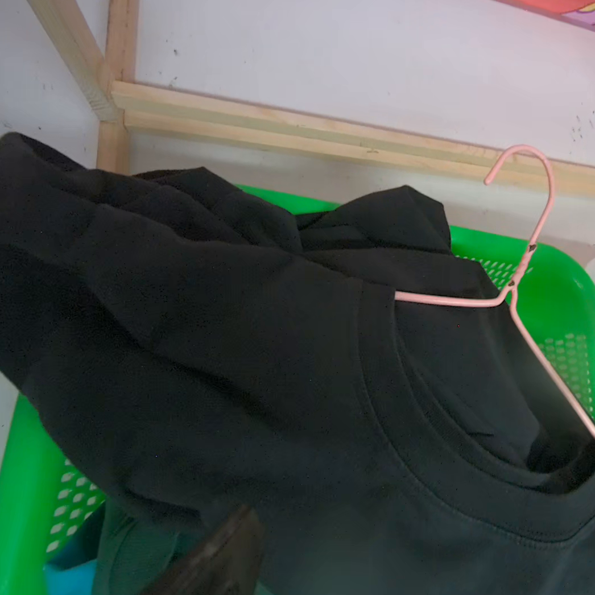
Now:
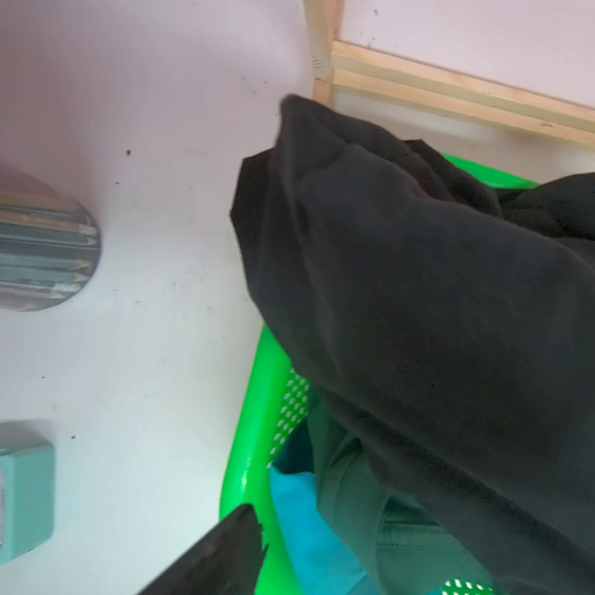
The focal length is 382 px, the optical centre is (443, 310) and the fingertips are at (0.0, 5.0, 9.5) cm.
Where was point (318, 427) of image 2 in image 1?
[111, 507]
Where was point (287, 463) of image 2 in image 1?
[70, 557]
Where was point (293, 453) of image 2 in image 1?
[81, 543]
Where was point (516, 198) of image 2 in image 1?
[320, 219]
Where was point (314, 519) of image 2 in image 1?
out of view
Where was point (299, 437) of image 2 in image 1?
[93, 524]
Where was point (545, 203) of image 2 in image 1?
[349, 221]
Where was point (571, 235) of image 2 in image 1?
[380, 245]
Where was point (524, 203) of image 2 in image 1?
[329, 222]
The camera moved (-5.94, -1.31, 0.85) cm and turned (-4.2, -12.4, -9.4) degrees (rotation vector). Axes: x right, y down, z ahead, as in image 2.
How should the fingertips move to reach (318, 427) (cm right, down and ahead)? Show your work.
In image 1: (111, 507)
Lens distortion: small
Corrected for the turn = (111, 507) rotated by (4.2, 12.4, 9.4) degrees = (221, 407)
Disparity in x = 221 - 318 = -97 px
Pixels from centre = 221 - 443 = -222 px
Depth = (focal length * move right - pixels from centre * move ahead) / disparity = (382 * (-5.94) - (-222) * 0.85) / (-97) = (-2269.08 - (-188.7)) / (-97) = -2080.38 / (-97) = 21.4 cm
Right of the camera ≈ -7.0 cm
Down from the camera ≈ 6.1 cm
From the fingertips = (right, down, depth) - fingertips = (-7.0, 6.1, 21.4) - (0.0, 5.0, 9.5) = (-7.0, 1.1, 11.9) cm
Would closing now pinch that exact spot? no
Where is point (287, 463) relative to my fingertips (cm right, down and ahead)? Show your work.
In image 1: (70, 557)
Lens distortion: small
Corrected for the turn = (70, 557) rotated by (4.2, 12.4, 9.4) degrees = (189, 439)
Disparity in x = 189 - 287 = -98 px
Pixels from centre = 189 - 443 = -254 px
Depth = (focal length * move right - pixels from centre * move ahead) / disparity = (382 * (-5.94) - (-254) * 0.85) / (-98) = (-2269.08 - (-215.9)) / (-98) = -2053.18 / (-98) = 21.0 cm
Right of the camera ≈ -8.6 cm
Down from the camera ≈ 7.9 cm
From the fingertips = (right, down, depth) - fingertips = (-8.6, 7.9, 21.0) - (0.0, 5.0, 9.5) = (-8.6, 2.9, 11.5) cm
Would closing now pinch that exact spot? no
